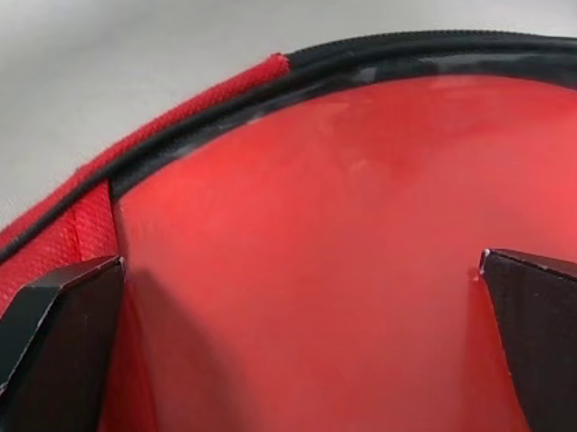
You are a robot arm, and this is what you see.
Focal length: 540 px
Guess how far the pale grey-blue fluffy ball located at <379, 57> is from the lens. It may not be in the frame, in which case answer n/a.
n/a
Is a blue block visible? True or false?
False.
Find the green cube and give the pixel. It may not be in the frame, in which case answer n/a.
n/a
Find the depth of the black zipper edging located at <450, 47>. It may not be in the frame, in which case answer n/a.
Depth: 13.1 centimeters.
Work out how far the point at <170, 29> is from the camera's viewpoint.
I'd say 15.4 centimeters.
